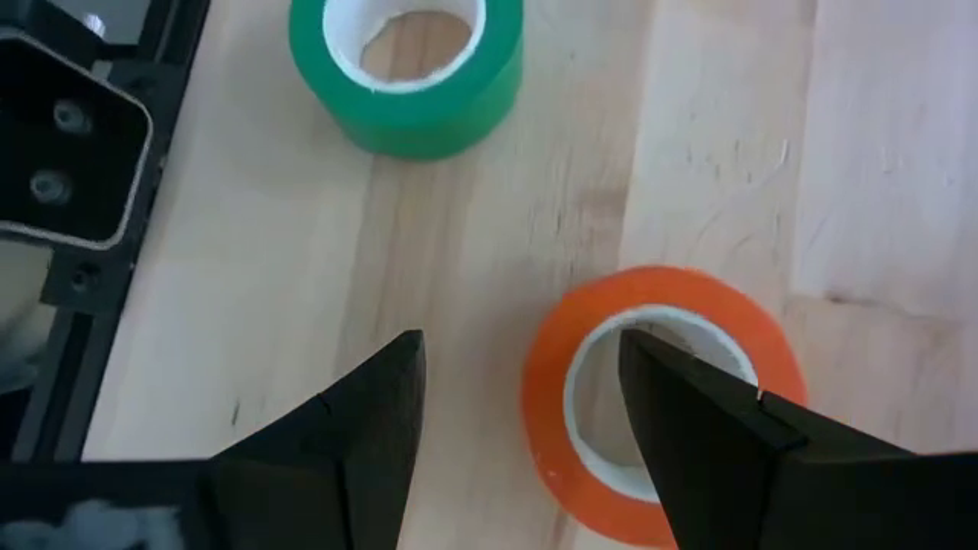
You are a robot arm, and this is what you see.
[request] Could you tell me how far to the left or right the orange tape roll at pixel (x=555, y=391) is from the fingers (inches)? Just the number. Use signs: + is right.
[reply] 0.2
